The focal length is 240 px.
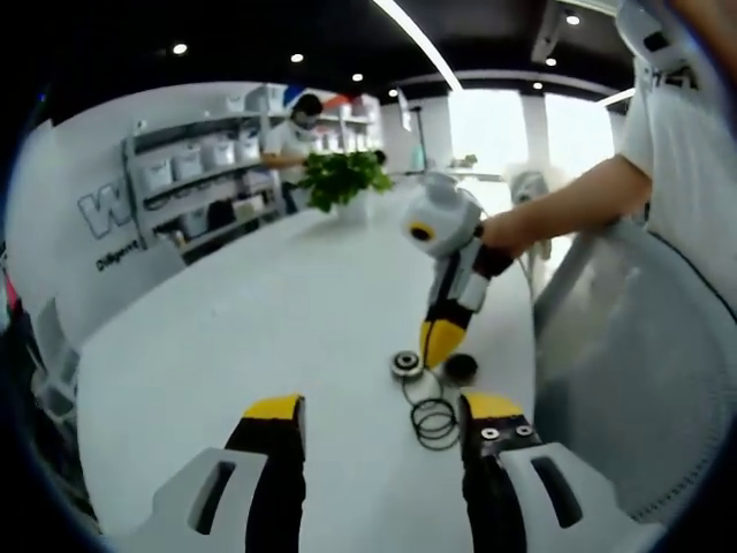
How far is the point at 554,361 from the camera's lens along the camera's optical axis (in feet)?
0.835

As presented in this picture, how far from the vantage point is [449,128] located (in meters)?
4.171

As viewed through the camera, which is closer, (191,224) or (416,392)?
(416,392)

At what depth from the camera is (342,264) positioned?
1.950 ft

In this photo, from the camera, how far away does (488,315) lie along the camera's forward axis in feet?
1.139

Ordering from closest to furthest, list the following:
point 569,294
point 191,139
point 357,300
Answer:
point 569,294
point 357,300
point 191,139

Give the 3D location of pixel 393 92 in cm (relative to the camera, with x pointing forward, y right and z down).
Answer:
(405.9, 36.8, -406.3)

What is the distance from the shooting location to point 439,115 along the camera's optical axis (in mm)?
4136

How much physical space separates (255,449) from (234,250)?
1021 millimetres

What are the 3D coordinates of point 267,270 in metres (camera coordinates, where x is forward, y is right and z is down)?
(0.635, -0.301, -0.037)

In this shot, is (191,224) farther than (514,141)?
No

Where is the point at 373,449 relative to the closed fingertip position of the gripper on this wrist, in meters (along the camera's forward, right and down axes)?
(0.079, -0.006, 0.100)

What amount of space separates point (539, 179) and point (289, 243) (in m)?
1.089

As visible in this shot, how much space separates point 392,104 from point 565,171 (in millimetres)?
3878

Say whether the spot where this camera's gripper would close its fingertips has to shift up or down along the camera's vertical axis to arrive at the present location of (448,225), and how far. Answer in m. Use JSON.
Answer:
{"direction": "up", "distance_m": 0.116}

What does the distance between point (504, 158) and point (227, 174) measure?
475.6 centimetres

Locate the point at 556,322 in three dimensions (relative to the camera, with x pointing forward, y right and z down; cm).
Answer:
(29.1, 27.1, 5.8)

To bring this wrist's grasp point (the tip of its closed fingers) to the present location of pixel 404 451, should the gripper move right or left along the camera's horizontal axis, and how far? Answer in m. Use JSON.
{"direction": "right", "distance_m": 0.023}

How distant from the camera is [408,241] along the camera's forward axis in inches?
26.47

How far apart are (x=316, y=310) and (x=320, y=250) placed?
32.6cm

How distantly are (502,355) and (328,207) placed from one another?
78.6 centimetres

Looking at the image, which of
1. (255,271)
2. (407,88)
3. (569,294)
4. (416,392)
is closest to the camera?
(416,392)

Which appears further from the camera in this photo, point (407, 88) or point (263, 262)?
point (407, 88)

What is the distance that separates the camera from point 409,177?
2141 millimetres

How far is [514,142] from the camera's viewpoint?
3721 millimetres

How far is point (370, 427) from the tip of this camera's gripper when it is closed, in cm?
13.4

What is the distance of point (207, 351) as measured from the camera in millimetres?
344
